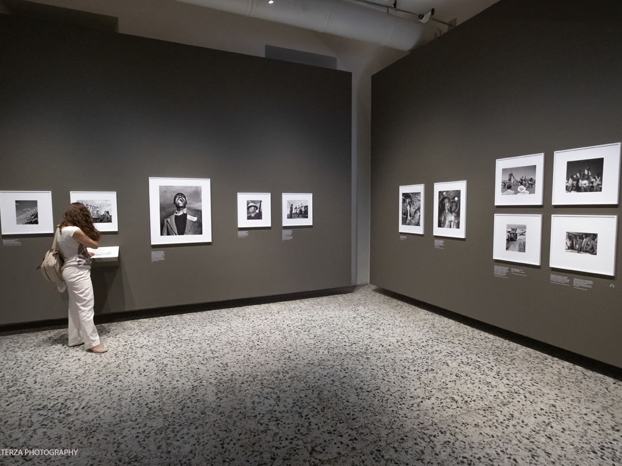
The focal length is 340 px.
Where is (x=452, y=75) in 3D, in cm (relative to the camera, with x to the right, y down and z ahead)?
(236, -264, 587)

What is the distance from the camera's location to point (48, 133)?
520 cm

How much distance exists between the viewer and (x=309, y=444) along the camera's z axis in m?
2.90

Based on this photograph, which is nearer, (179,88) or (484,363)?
(484,363)

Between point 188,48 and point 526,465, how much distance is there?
23.5 ft

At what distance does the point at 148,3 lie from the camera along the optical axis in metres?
6.63

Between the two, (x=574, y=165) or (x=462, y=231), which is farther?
(x=462, y=231)

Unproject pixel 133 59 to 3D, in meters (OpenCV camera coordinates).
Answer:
(-2.99, -2.92, 5.65)

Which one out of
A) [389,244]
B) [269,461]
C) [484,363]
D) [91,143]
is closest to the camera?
[269,461]

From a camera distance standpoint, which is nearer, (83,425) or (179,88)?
(83,425)

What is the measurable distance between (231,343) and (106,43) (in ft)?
17.1

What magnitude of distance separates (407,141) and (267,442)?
19.0 feet

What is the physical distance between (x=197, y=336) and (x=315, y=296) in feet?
10.2

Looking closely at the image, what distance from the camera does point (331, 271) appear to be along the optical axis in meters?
7.59

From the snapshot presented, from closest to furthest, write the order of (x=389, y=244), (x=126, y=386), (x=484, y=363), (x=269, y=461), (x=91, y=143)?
(x=269, y=461), (x=126, y=386), (x=484, y=363), (x=91, y=143), (x=389, y=244)

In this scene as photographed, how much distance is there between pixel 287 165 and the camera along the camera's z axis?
23.0ft

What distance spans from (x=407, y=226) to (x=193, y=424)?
522 cm

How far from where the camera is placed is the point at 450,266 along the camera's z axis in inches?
239

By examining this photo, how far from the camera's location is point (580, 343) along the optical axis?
4375 millimetres

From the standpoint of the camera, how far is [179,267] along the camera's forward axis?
20.2 feet

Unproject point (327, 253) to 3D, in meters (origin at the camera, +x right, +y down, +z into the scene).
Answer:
(0.34, 0.45, 7.51)

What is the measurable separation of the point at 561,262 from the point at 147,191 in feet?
20.6

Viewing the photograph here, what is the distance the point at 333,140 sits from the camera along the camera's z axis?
7.45 m
